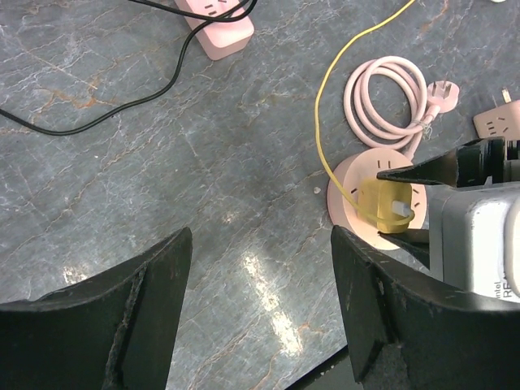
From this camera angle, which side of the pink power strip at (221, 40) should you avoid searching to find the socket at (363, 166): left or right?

left

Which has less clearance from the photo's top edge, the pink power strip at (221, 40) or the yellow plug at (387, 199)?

the pink power strip

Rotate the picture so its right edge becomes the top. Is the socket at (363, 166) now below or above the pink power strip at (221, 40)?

above

